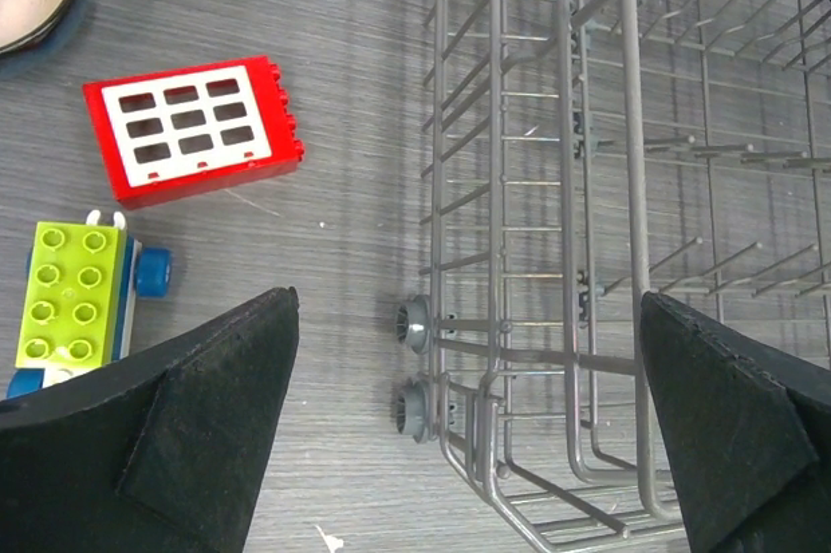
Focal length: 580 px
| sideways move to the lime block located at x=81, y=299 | left by 17.3 centimetres |
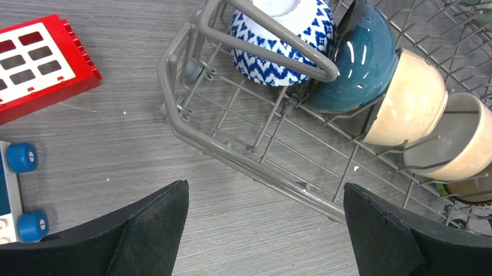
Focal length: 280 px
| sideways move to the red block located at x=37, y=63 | left by 20.5 centimetres |
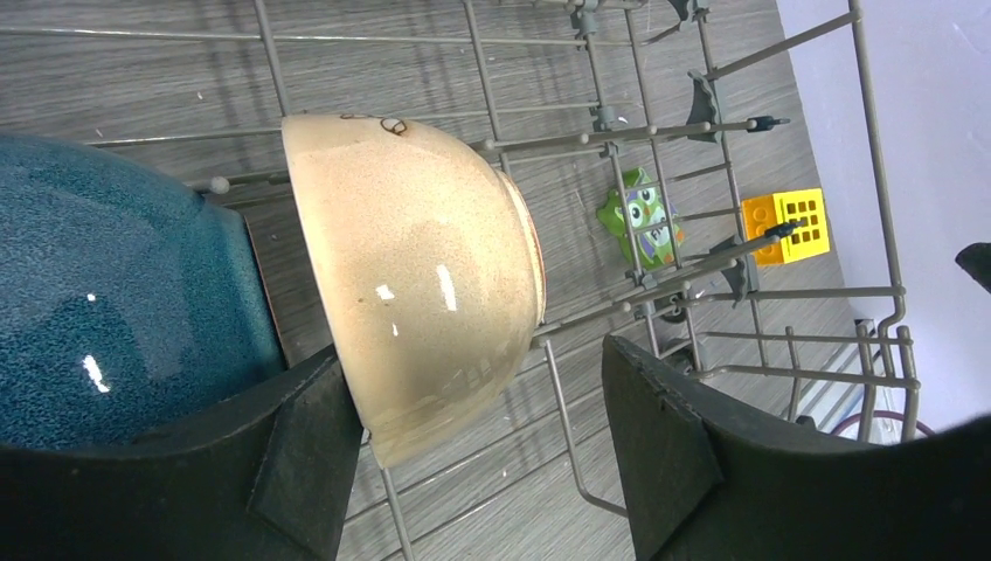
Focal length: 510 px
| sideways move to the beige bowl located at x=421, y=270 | left by 1.5 centimetres |
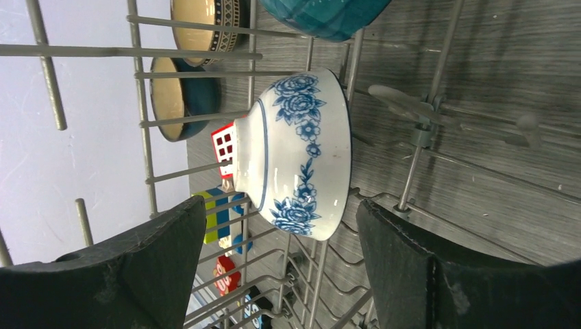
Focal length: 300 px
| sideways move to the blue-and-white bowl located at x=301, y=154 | right by 1.1 centimetres |
